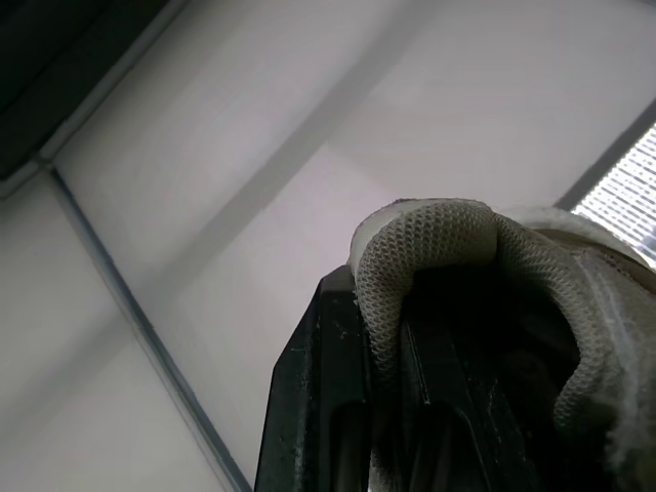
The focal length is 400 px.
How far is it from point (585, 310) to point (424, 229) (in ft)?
0.094

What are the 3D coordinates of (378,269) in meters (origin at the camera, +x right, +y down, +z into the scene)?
(0.008, 0.004, 0.068)

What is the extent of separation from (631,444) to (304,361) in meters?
0.051

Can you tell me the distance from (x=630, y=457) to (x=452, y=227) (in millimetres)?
43

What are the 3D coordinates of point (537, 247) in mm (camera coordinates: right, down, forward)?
(37, 0, 72)

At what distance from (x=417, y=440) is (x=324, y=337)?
0.021 metres

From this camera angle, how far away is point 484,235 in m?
0.071

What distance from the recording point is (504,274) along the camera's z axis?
0.251ft

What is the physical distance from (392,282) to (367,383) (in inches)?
0.67

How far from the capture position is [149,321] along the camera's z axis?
963 millimetres

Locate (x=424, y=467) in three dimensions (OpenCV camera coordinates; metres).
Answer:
(0.015, 0.035, 0.063)

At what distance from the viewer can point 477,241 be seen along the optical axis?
70 mm

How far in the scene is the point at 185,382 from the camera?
2.966 ft

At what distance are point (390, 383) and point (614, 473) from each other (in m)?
0.036

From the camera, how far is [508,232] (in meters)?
0.074

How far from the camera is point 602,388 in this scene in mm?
60

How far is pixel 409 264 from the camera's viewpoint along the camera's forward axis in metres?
0.068

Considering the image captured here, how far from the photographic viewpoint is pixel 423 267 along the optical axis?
0.227 feet
